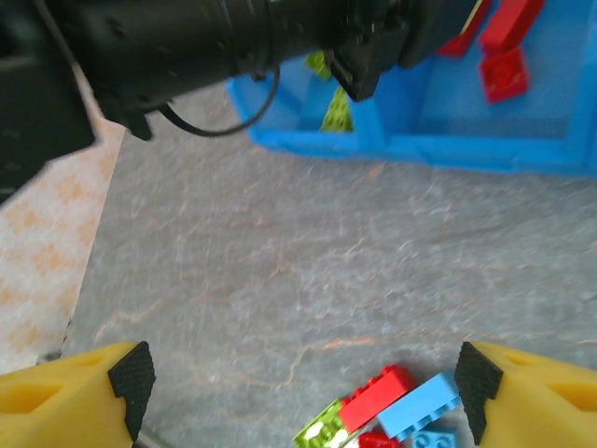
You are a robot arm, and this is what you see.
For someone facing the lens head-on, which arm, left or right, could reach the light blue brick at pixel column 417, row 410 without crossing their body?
left

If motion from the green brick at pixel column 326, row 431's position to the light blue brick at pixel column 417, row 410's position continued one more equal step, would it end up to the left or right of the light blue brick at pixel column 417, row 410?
right

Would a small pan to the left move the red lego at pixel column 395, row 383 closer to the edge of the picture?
yes

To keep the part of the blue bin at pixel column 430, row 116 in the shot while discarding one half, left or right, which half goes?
left

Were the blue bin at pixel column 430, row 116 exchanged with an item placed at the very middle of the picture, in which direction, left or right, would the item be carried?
right

